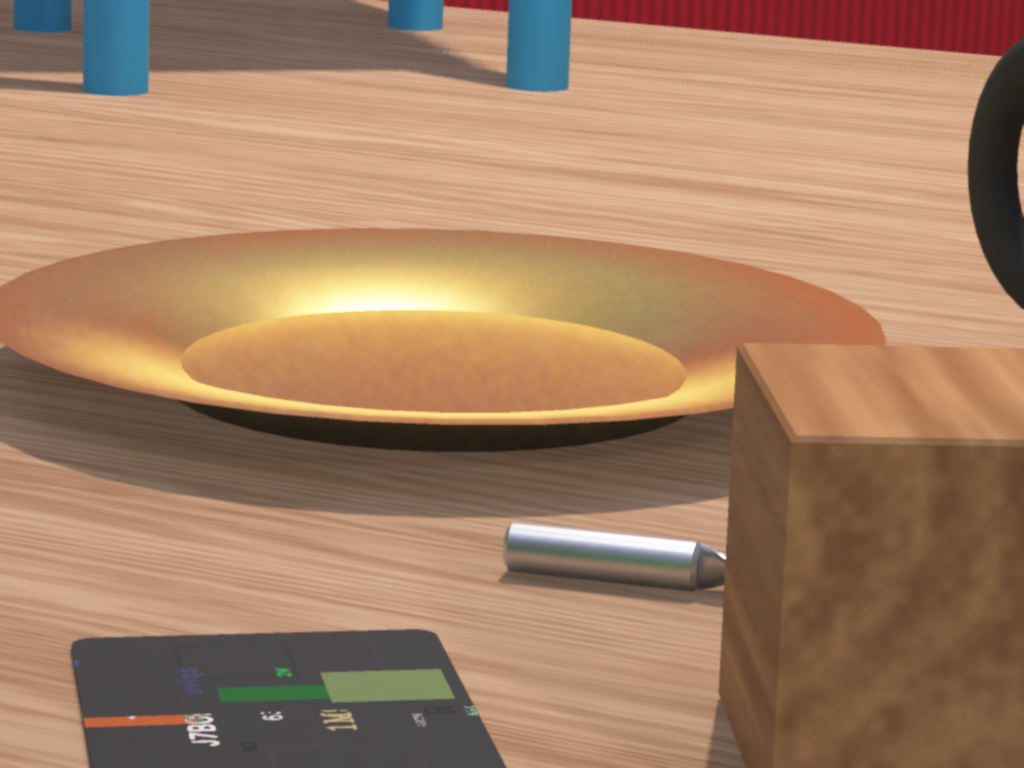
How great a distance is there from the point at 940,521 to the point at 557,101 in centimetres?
62.6

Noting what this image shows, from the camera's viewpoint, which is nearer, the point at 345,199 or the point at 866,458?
the point at 866,458

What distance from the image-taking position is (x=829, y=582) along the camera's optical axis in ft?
1.264

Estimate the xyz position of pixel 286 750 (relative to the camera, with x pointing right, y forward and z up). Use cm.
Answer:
(-3.0, 41.4, -4.9)

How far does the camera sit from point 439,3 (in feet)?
3.823

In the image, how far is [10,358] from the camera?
24.81 inches

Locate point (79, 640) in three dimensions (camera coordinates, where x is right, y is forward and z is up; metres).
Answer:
(-0.063, 0.456, -0.038)

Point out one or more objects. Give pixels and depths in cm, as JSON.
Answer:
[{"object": "plate", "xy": [419, 332], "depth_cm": 64.8}]

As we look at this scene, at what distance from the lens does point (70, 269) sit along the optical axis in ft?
2.130

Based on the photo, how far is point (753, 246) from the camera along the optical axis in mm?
773

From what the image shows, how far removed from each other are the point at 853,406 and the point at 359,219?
0.404 metres

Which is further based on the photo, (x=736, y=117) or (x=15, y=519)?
(x=736, y=117)

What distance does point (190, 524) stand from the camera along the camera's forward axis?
51.9cm

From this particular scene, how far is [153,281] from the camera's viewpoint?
2.144 ft

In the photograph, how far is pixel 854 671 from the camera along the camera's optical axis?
0.388 meters

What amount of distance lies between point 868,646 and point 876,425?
27mm

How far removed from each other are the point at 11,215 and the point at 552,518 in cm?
29.0

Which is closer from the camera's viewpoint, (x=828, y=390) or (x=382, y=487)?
(x=828, y=390)
